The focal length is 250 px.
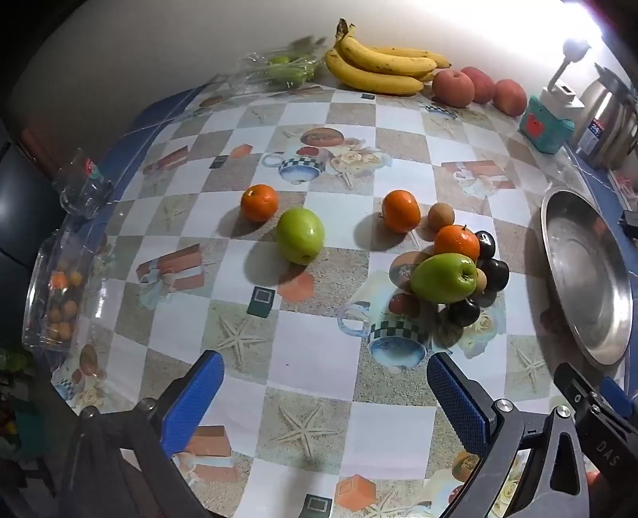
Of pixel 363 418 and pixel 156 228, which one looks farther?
pixel 156 228

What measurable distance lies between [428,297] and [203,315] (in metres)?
0.19

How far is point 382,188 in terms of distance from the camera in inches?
9.14

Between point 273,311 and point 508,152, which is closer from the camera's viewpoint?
point 273,311

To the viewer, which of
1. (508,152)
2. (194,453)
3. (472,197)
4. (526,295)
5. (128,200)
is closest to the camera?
(194,453)

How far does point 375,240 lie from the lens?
21.2cm

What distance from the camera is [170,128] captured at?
0.32 m

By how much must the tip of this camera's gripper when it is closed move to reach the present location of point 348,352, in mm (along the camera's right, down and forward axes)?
(19, 20, 49)

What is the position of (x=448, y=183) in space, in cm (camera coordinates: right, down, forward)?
(13.8, -10.6, 22.9)

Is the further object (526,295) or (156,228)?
(156,228)

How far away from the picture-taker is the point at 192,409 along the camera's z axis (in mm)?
74

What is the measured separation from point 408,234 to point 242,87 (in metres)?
0.43

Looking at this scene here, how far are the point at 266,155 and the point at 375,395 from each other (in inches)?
11.00

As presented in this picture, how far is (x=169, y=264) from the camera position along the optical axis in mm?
223

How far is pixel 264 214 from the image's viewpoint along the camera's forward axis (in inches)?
8.31

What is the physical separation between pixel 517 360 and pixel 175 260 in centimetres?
34.7

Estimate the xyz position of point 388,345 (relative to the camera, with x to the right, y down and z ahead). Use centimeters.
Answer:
(5.0, 5.0, 17.8)

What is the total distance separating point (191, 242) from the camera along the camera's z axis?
9.04 inches

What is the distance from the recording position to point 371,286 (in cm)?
19.7

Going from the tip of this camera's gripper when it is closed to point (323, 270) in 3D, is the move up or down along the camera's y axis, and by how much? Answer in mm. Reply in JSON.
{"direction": "up", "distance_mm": 43}

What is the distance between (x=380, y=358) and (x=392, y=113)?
316mm

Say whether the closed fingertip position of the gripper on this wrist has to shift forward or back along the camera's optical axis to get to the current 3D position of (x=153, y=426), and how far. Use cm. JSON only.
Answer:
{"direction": "back", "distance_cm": 7.8}

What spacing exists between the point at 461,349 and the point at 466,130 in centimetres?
30.6

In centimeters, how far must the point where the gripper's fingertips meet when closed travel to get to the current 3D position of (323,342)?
5.4

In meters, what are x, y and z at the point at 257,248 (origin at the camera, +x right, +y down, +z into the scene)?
(-0.060, -0.029, 0.219)

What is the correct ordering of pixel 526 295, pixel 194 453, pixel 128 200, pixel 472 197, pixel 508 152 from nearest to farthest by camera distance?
pixel 194 453 < pixel 526 295 < pixel 472 197 < pixel 508 152 < pixel 128 200

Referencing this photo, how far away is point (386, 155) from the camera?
0.25 meters
